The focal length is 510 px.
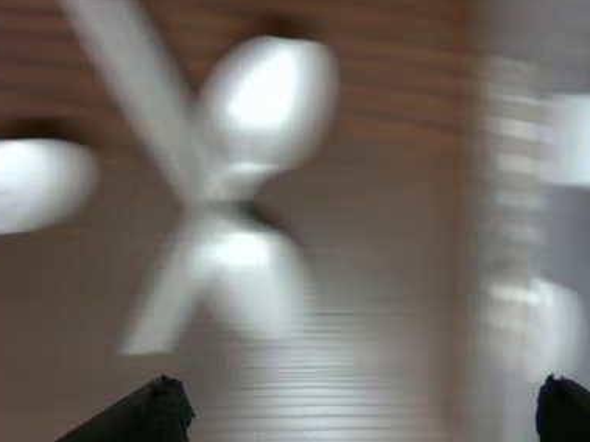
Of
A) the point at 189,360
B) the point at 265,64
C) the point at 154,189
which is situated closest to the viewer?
the point at 265,64

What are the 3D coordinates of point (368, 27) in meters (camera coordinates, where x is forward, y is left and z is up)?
(0.227, -0.034, 0.088)

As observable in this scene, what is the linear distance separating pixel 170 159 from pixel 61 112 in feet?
0.160

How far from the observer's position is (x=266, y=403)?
27.5cm

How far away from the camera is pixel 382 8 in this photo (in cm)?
22.5

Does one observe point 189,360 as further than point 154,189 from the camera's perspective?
Yes

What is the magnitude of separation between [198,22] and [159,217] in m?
0.089

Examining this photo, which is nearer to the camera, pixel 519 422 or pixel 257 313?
pixel 257 313

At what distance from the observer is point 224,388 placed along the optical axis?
272 millimetres

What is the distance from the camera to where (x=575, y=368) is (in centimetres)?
27.8

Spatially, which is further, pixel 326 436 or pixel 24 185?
pixel 326 436

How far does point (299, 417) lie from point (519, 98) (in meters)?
0.204

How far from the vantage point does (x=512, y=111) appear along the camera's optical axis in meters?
0.238

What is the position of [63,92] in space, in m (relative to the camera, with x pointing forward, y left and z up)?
(0.231, 0.099, 0.055)

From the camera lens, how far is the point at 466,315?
0.266 meters

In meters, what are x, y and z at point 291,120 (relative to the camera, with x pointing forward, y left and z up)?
(0.231, 0.001, 0.045)

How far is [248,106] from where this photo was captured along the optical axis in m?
0.225

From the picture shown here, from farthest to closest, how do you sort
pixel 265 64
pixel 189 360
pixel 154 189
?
pixel 189 360 > pixel 154 189 > pixel 265 64

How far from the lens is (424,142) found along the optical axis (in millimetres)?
241

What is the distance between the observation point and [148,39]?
0.226 metres

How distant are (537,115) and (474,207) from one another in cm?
5.5

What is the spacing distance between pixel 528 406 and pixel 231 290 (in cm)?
18.7

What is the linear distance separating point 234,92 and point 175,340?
12.7 cm
